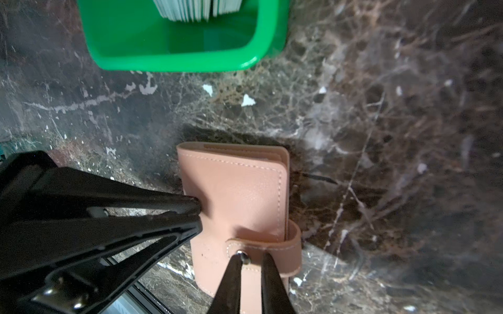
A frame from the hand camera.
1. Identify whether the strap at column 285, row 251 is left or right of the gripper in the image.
right
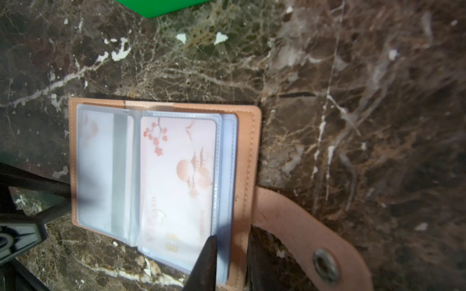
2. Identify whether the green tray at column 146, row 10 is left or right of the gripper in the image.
left
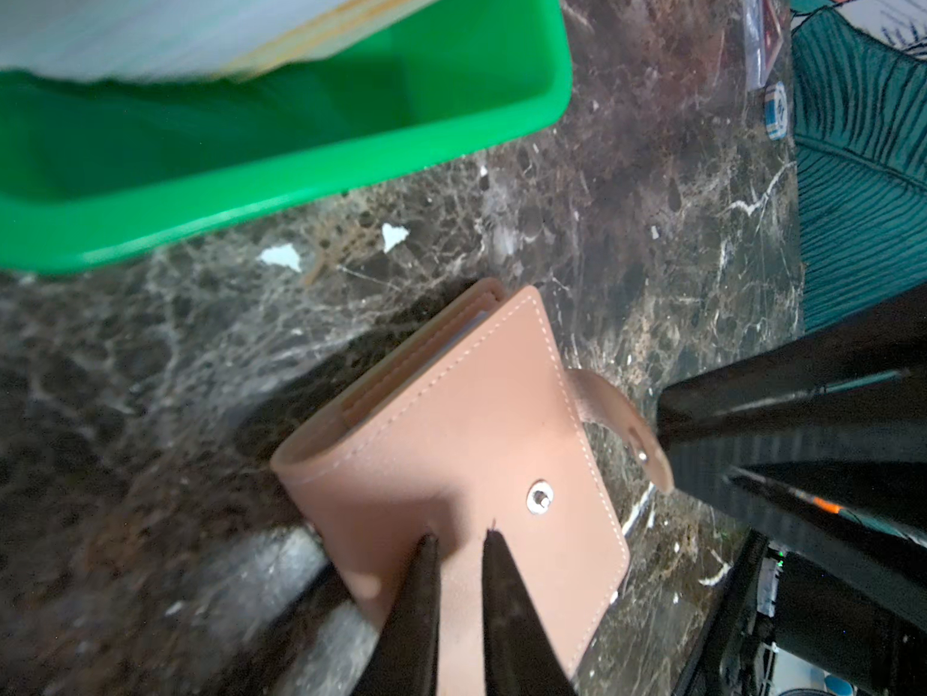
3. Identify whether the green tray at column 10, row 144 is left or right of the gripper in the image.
left
